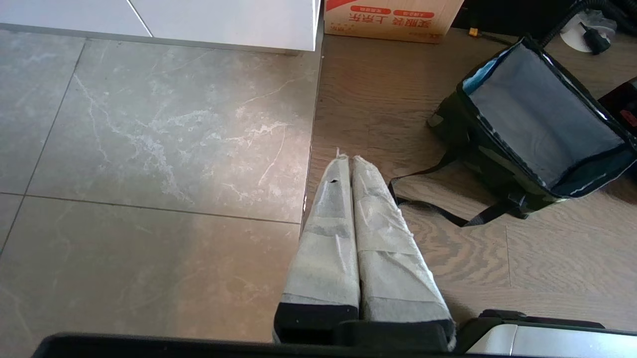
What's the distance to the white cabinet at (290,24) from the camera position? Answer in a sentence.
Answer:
The camera is separated from the white cabinet at (290,24) by 63.9 cm.
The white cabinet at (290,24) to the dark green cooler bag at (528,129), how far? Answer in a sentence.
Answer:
The dark green cooler bag at (528,129) lies at a distance from the white cabinet at (290,24) of about 59.0 cm.
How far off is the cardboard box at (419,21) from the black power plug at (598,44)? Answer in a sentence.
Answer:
The straight-line distance between the black power plug at (598,44) and the cardboard box at (419,21) is 48.0 cm.
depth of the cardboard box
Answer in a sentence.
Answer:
The camera is separated from the cardboard box by 77.7 cm.
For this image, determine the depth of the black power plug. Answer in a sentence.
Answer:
The camera is separated from the black power plug by 82.6 cm.
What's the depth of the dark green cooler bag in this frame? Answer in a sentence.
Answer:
Along the camera's viewing axis, the dark green cooler bag is 75.1 cm out.
